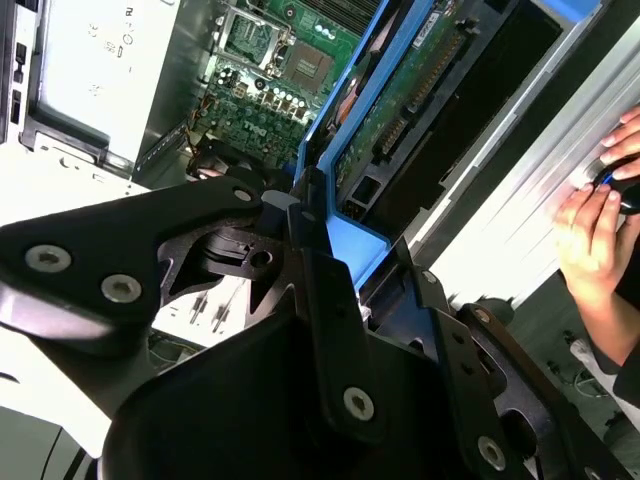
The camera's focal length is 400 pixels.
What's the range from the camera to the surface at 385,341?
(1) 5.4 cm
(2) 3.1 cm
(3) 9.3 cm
3
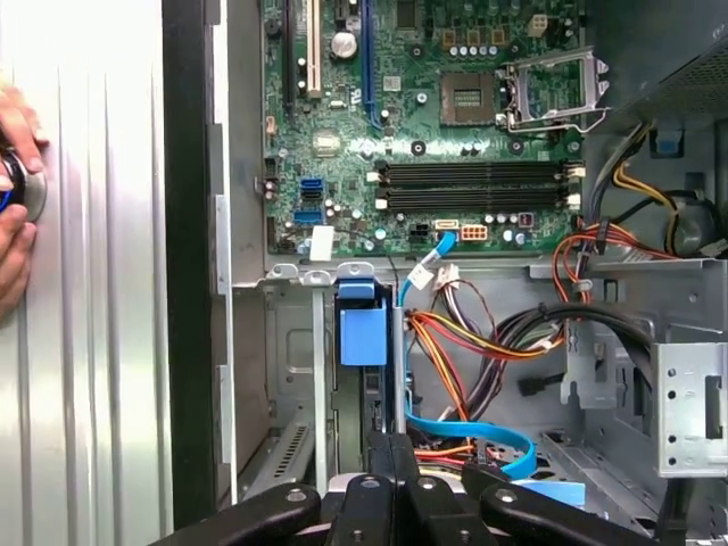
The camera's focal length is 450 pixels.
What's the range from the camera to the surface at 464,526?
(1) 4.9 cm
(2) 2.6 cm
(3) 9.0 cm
3
